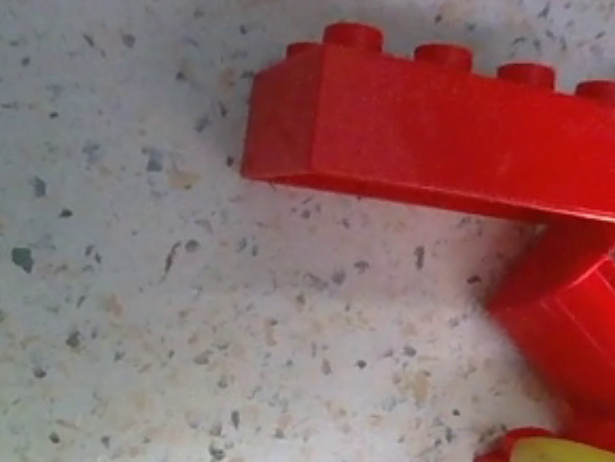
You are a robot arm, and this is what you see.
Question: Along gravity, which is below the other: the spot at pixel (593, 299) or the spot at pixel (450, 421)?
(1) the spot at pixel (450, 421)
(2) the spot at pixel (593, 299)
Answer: 1

